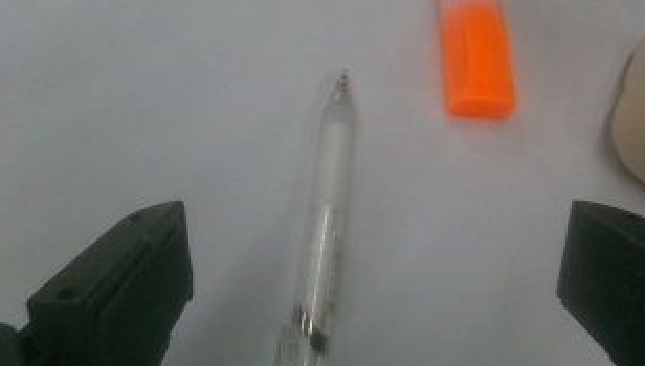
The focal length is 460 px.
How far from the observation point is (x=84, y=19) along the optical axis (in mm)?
166

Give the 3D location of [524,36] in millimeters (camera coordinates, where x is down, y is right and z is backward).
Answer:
(-61, 84, -188)

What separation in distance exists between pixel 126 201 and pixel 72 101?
0.136 ft

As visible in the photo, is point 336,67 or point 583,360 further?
point 336,67

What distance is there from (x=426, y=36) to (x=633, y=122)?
80mm

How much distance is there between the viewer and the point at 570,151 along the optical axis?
170 millimetres

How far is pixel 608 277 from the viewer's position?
0.264ft

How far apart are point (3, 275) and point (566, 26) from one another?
0.743 ft

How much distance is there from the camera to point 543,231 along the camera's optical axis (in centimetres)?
15.7

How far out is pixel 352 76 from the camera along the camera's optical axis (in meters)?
0.170

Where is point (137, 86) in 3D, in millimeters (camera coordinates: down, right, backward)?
(-33, -64, -158)

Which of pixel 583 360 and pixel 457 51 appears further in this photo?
pixel 457 51

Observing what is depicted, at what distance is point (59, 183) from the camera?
143 millimetres

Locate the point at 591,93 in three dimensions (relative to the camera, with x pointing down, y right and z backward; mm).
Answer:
(-36, 109, -182)

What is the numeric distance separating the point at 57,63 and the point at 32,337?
125 millimetres

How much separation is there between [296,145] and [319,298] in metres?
0.052

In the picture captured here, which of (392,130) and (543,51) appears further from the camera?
(543,51)

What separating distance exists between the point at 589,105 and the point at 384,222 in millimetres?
101

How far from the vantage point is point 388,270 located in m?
0.145

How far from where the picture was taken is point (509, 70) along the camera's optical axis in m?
0.164

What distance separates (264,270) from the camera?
0.140 metres
